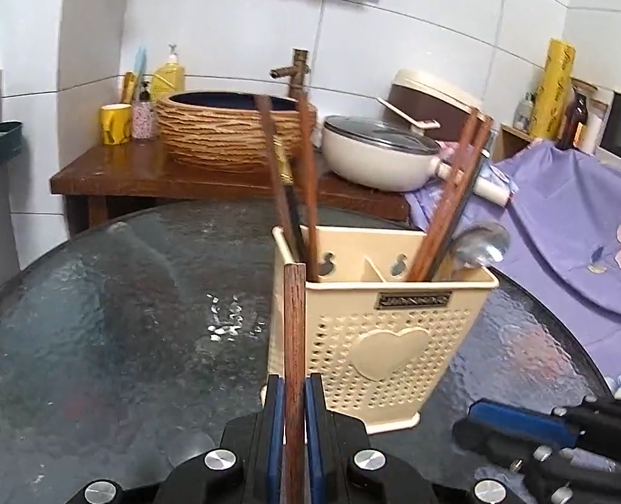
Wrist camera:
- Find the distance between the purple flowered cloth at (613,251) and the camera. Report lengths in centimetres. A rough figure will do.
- ~69 centimetres
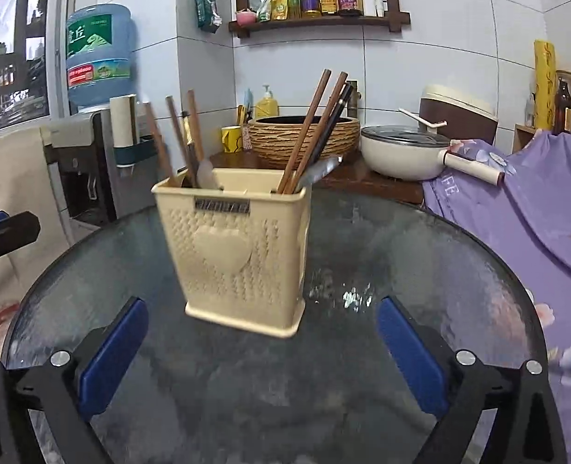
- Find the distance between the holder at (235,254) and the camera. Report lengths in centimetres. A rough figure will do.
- ~25 centimetres
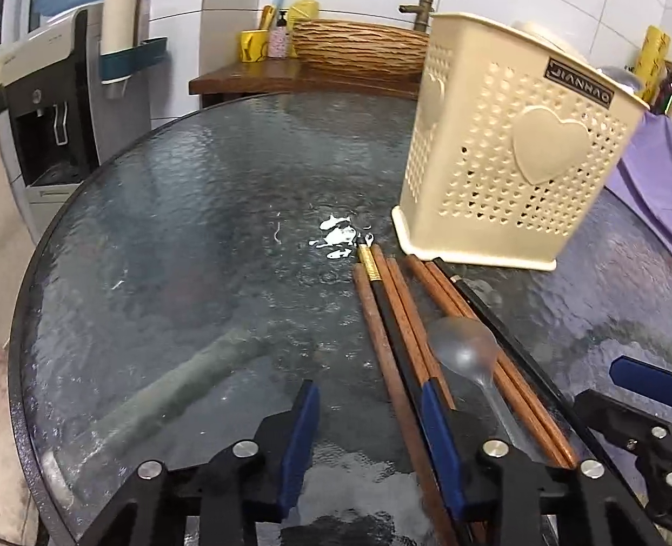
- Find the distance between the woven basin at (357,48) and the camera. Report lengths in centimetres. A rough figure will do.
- ~61 centimetres
